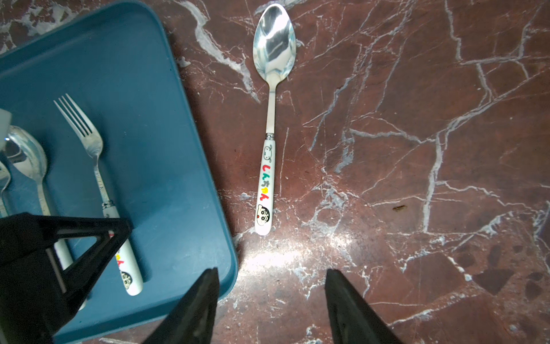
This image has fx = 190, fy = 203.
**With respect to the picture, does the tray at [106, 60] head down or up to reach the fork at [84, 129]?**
down

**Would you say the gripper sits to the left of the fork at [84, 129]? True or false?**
false

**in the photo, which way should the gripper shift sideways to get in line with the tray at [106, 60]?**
left

